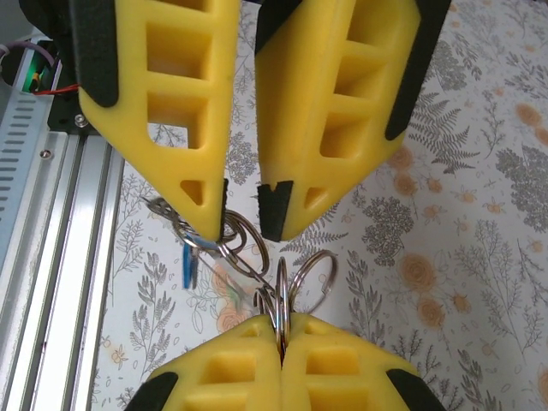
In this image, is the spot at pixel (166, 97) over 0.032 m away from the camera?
yes

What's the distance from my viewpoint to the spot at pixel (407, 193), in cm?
39.6 cm

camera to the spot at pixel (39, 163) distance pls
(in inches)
13.6 in

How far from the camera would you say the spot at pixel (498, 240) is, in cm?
38.7 cm

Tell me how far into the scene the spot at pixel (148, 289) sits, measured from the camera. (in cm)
30.9 cm

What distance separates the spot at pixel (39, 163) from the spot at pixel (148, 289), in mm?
181 mm

